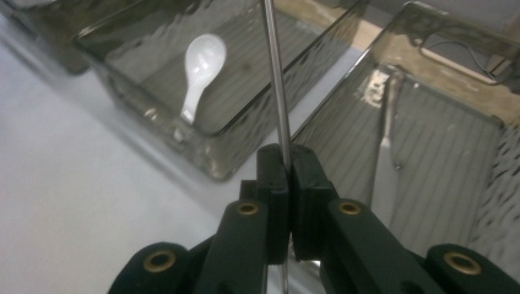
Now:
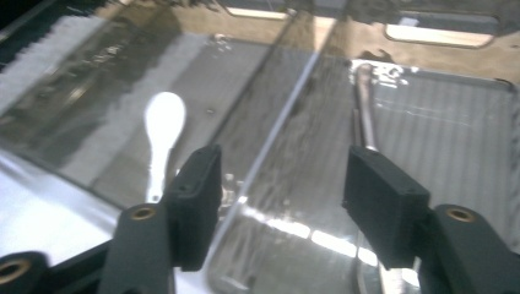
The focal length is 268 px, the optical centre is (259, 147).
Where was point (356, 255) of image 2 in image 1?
hidden
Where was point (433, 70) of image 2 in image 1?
[445, 93]
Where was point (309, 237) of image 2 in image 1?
hidden
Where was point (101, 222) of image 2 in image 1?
[122, 134]
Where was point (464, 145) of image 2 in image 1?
[456, 158]
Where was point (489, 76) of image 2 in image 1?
[489, 112]
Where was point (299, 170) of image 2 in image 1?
[319, 140]
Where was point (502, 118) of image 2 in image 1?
[489, 146]
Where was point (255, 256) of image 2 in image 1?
hidden
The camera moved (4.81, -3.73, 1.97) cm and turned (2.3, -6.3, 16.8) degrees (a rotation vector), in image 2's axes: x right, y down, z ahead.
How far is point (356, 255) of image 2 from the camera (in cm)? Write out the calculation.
Same point in image 1: hidden, so can't triangulate
Depth ~ 19.0 cm
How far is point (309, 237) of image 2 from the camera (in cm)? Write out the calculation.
Same point in image 1: hidden, so can't triangulate
Depth ~ 20.3 cm
